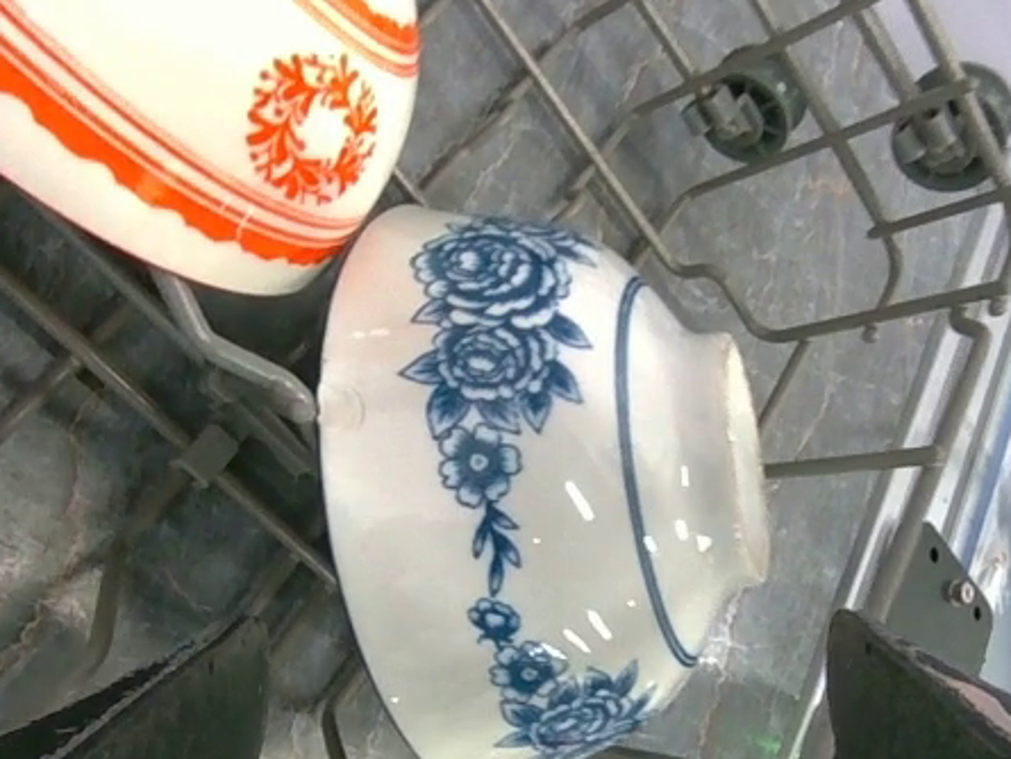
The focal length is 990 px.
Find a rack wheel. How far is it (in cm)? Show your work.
Position in the image: (750, 110)
Edges: (721, 81), (789, 134)
Apparent size = √((789 − 721)² + (134 − 81)²) = 86 px
Physical size ≈ 2.5 cm
Depth = focal length × physical size / apparent size = 990 × 2.5 / 86 = 28.8 cm
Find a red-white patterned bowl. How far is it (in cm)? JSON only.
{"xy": [176, 94], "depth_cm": 12.1}
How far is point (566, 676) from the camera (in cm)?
15.4
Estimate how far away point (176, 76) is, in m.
0.120
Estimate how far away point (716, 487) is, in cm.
17.0
